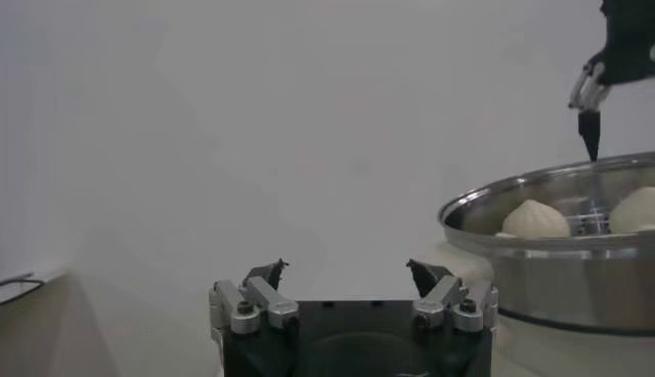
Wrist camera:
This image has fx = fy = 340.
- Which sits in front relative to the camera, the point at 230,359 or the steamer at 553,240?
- The nearer one is the point at 230,359.
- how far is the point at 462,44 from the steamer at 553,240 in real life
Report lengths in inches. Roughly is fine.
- It comes to 19 inches.
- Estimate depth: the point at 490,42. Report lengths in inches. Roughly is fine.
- It's about 25 inches away.
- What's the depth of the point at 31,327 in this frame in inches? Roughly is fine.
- Depth: 25 inches.
